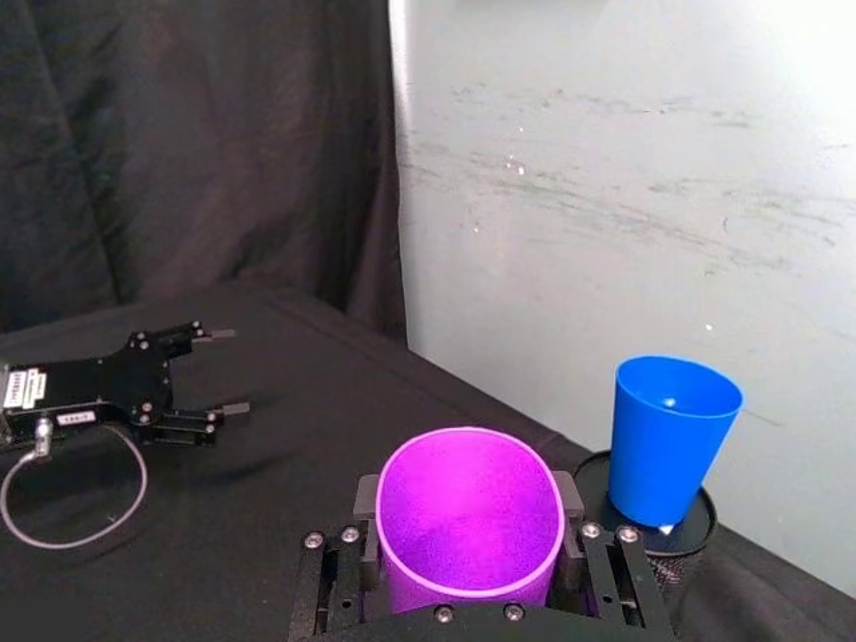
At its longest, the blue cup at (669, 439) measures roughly 9.7 cm.
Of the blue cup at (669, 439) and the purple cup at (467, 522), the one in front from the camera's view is the purple cup.
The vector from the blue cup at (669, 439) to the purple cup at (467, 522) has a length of 14.2 cm.
